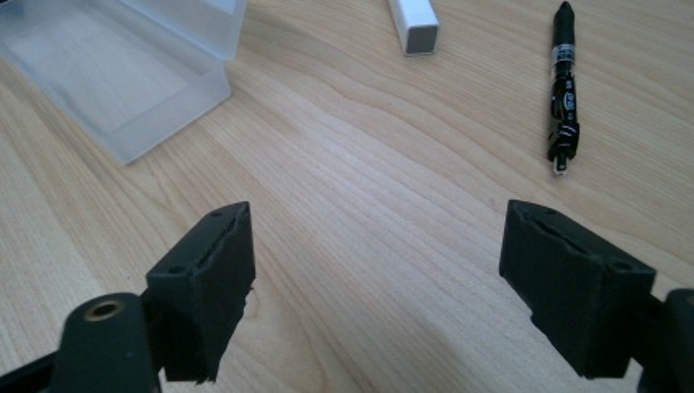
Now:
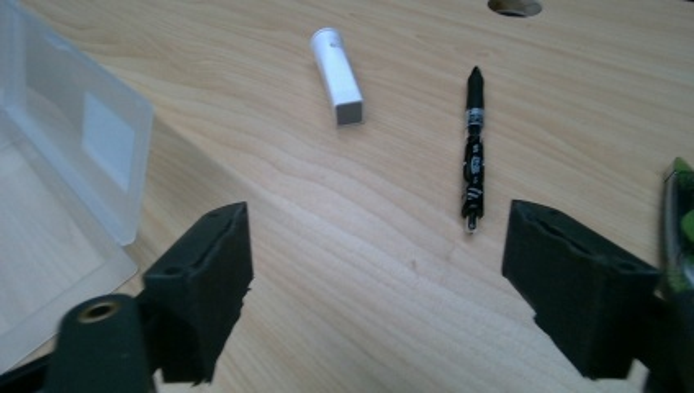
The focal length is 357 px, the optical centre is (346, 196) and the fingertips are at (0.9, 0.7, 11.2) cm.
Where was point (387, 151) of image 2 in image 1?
[461, 84]
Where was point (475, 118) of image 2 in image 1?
[565, 54]
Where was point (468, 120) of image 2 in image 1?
[557, 56]
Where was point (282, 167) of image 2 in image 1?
[344, 92]
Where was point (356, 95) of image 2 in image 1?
[431, 19]
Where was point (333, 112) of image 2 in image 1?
[401, 38]
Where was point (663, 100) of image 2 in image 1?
out of view
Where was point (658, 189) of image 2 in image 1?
out of view
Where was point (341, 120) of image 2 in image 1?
[409, 48]
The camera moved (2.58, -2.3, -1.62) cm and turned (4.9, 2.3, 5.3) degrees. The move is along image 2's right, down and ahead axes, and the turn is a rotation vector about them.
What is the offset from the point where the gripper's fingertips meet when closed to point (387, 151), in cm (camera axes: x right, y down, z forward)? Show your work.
In image 1: (461, 84)
Lens distortion: small
Corrected for the turn = (461, 84) rotated by (-4.9, -2.3, -5.3) degrees = (434, 109)
Parallax in x = 434 - 387 = 47 px
Pixels from centre = 434 - 346 = 88 px
Depth = (focal length * move right - pixels from centre * move ahead) / parallax = (357 * 2.58 - 88 * (-1.62)) / 47 = (921.06 - (-142.56)) / 47 = 1063.62 / 47 = 22.6 cm
Right of the camera = (x - centre x) * depth / focal length = (387 - 346) * 22.6 / 357 = 2.6 cm
Down from the camera = (y - centre y) * depth / focal length = (151 - 196) * 22.6 / 357 = -2.8 cm
Offset = (right, down, depth) - fingertips = (2.6, -2.8, 22.6) - (0.9, 0.7, 11.2) = (1.7, -3.5, 11.4) cm
Would closing now pinch that exact spot? no
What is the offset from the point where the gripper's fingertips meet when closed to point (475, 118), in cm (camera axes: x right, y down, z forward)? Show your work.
In image 1: (565, 54)
Lens distortion: small
Corrected for the turn = (565, 54) rotated by (-4.9, -2.3, -5.3) degrees = (528, 73)
Parallax in x = 528 - 475 = 53 px
Pixels from centre = 528 - 346 = 182 px
Depth = (focal length * move right - pixels from centre * move ahead) / parallax = (357 * 2.58 - 182 * (-1.62)) / 53 = (921.06 - (-294.84)) / 53 = 1215.9 / 53 = 22.9 cm
Right of the camera = (x - centre x) * depth / focal length = (475 - 346) * 22.9 / 357 = 8.3 cm
Down from the camera = (y - centre y) * depth / focal length = (118 - 196) * 22.9 / 357 = -5.0 cm
Offset = (right, down, depth) - fingertips = (8.3, -5.0, 22.9) - (0.9, 0.7, 11.2) = (7.4, -5.7, 11.7) cm
Would closing now pinch that exact spot? no
